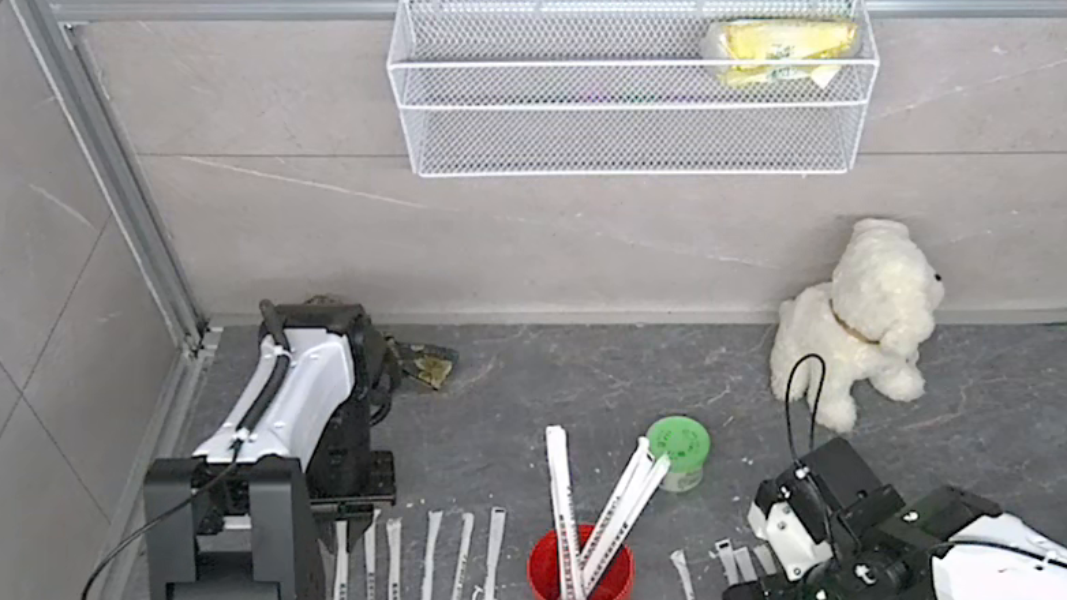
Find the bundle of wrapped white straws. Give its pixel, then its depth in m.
(579, 563), 0.911 m
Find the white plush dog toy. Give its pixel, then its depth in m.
(867, 322), 1.017 m
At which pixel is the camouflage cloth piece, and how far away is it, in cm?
(433, 367), 116.5 cm
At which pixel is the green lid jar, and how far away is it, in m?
(685, 439), 1.053 m
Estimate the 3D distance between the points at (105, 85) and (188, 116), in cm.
8.2
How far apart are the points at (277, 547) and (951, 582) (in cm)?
41.4
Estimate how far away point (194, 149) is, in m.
1.082
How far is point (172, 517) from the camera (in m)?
0.608
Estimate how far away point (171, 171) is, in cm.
111.2
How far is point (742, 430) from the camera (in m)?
1.127
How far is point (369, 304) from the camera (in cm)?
126.4
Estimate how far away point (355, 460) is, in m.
0.878
